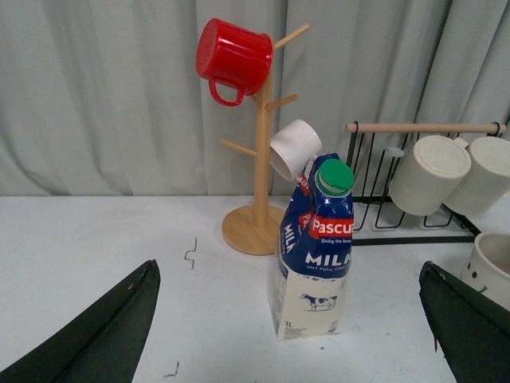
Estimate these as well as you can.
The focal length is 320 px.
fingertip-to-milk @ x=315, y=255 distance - 0.19 metres
